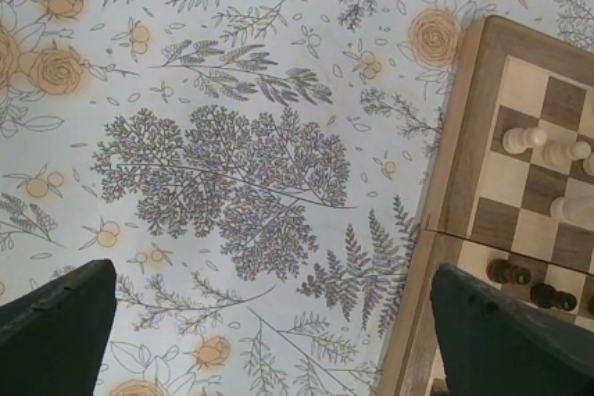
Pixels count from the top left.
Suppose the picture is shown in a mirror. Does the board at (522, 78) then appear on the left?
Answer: yes
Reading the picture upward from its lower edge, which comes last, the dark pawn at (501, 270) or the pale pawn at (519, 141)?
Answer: the pale pawn
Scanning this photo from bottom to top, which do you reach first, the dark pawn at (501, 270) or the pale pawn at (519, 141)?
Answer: the dark pawn
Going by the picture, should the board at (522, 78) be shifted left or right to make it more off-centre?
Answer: right
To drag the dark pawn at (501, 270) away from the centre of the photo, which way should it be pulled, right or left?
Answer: right
